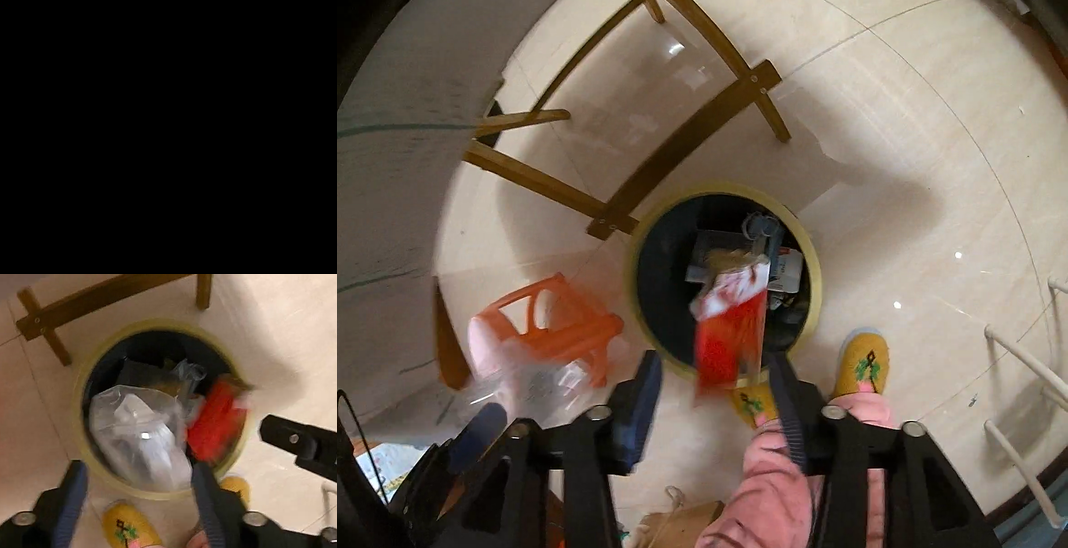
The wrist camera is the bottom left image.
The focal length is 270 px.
Input: Estimate depth: point (252,287). Tell me briefly.
Output: Around 574 mm.
Input: So how far is point (252,287) from point (291,324)? Tell me briefly.
Output: Somewhere around 130 mm.
Input: Please tell me the depth of point (13,502) as seen from the camera. Answer in a sentence.
Output: Point (13,502) sits about 552 mm away.
